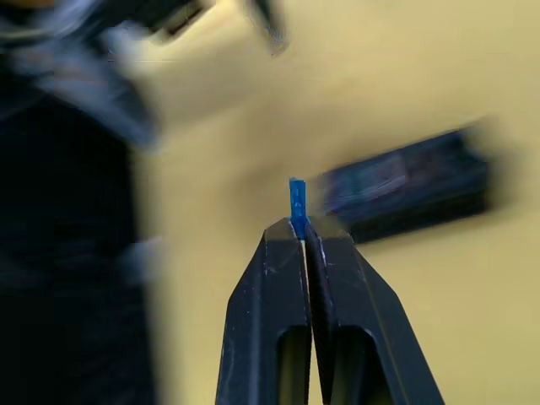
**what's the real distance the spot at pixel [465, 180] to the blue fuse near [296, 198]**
approximately 108 millimeters

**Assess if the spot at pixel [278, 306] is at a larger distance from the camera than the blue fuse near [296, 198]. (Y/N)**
N

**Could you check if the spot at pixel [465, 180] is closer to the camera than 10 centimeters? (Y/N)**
N

